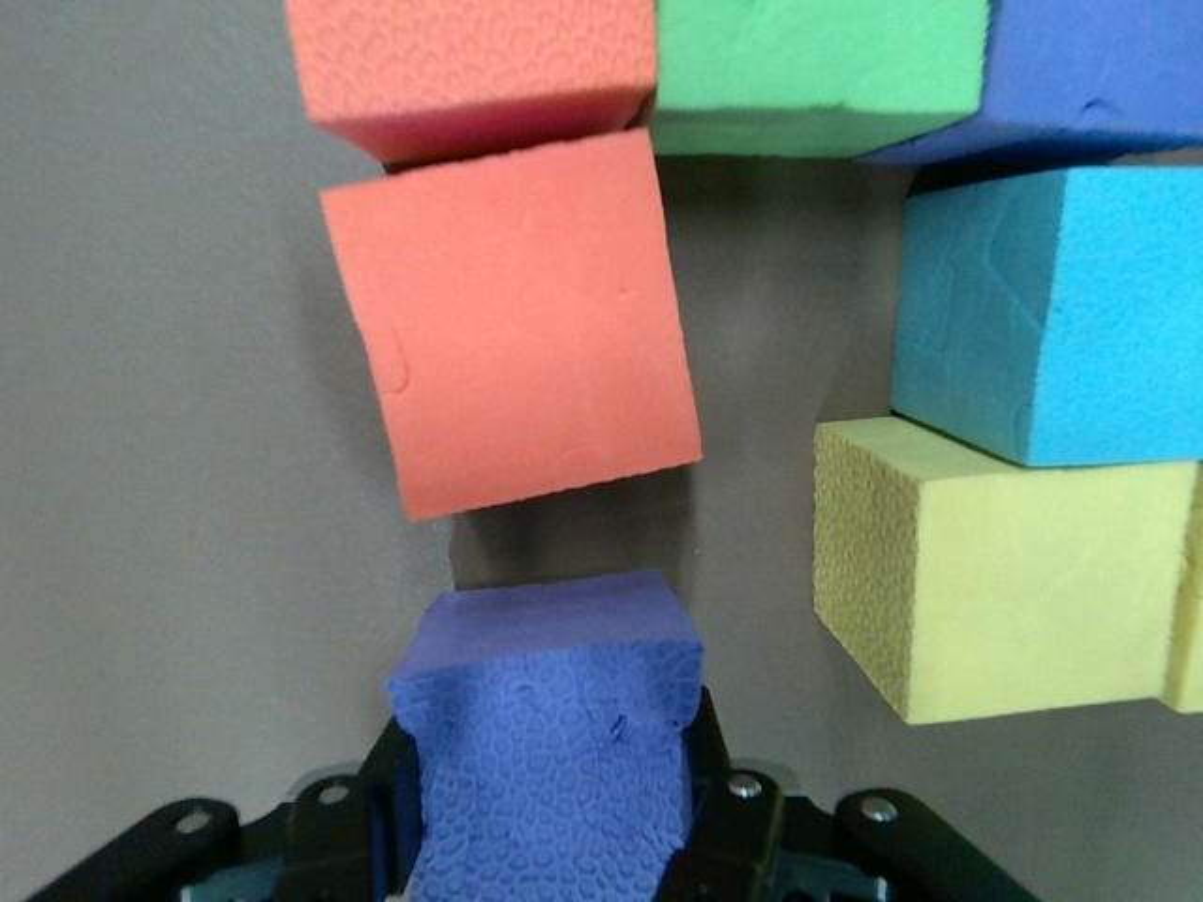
How wide does the orange cube at 508,280 measure, in mm?
I'd put it at 56 millimetres.
Taking depth into account, what's the distance between the purple block at 546,699 and the orange cube at 508,280, in mm?
Roughly 75 millimetres.
distance from camera to the purple block at 546,699, in mm?
129 millimetres or so.
